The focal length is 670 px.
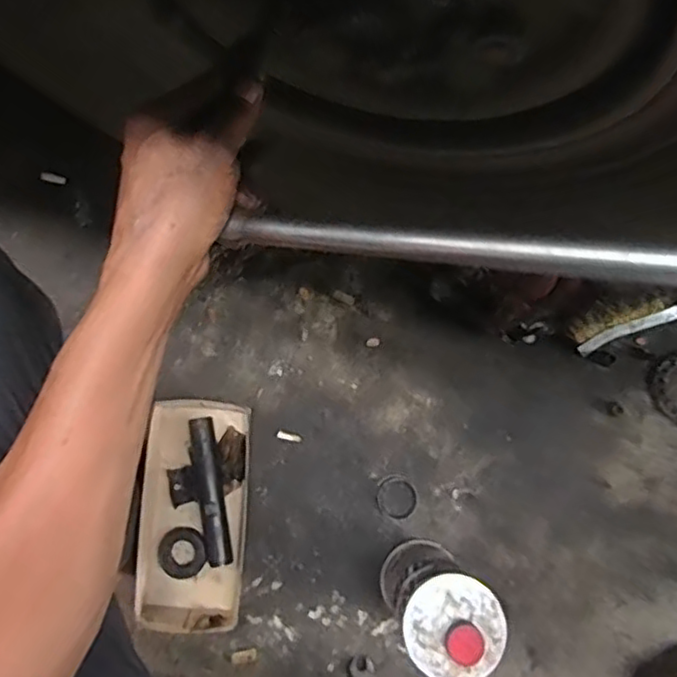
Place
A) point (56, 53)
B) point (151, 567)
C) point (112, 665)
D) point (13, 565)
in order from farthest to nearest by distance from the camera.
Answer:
point (151, 567), point (56, 53), point (112, 665), point (13, 565)

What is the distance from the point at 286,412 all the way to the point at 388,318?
0.526 ft

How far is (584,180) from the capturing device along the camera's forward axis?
514mm

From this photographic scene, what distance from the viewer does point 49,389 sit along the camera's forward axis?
0.326 meters

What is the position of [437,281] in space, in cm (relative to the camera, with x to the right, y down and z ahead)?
(11.3, -6.6, 77.3)

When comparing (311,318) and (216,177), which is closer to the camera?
(216,177)

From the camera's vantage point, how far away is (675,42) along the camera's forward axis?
1.193ft

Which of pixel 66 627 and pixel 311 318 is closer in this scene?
pixel 66 627

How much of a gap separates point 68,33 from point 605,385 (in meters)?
0.656

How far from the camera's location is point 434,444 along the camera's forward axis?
77.5 cm

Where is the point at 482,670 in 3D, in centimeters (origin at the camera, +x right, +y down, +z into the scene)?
(11.7, 27.0, 57.8)

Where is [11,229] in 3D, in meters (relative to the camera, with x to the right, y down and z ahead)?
(-0.384, -0.128, 0.759)

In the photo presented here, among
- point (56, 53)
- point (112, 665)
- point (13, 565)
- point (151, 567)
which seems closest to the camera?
point (13, 565)

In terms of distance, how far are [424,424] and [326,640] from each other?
0.830 feet

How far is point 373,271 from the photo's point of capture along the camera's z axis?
0.780 metres

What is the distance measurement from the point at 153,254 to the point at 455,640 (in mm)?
399

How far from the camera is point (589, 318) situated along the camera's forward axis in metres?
0.776

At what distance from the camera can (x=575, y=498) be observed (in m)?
0.778

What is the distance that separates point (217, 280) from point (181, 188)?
457 mm

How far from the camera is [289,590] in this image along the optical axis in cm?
74.9

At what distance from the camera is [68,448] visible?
32.0cm

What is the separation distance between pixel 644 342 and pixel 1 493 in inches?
27.69

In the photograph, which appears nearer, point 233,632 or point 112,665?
point 112,665
